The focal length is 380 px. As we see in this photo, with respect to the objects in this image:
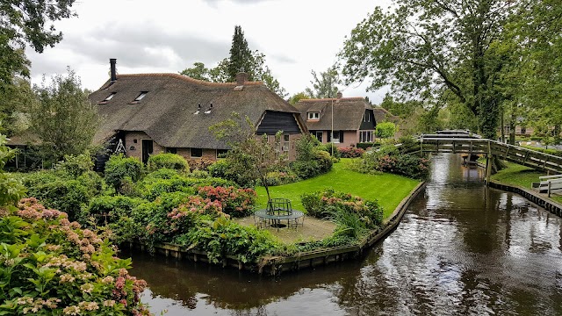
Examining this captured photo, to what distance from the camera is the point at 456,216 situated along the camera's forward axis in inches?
799

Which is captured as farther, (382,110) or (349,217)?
(382,110)

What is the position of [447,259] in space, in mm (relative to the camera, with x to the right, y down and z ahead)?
(6000, 3657, 13820)

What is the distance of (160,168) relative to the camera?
21875 mm

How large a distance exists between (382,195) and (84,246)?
1913 cm

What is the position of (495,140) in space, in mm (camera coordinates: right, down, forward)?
(18204, -1526, 32500)

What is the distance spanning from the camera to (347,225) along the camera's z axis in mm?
14211

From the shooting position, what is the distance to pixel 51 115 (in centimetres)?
2075

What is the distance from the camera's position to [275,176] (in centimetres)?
2302

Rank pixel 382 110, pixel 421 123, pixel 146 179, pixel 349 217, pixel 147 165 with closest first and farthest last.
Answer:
pixel 349 217 < pixel 146 179 < pixel 147 165 < pixel 421 123 < pixel 382 110

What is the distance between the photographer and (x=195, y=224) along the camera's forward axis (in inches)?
534

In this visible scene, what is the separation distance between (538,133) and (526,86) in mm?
7606

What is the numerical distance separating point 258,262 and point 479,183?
83.0 feet

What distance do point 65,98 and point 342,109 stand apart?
34.8 m

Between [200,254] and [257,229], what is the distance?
2.13 meters

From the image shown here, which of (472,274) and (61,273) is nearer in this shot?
(61,273)

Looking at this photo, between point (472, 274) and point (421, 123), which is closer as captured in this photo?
point (472, 274)

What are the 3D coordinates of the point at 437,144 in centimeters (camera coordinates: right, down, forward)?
(1259, -109, 3080)

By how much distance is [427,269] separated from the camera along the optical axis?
42.2ft

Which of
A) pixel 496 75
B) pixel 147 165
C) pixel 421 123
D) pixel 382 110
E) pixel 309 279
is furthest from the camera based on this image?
pixel 382 110

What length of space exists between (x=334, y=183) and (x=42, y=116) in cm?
1736

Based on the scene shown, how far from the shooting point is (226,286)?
11508mm

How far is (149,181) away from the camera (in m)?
18.8
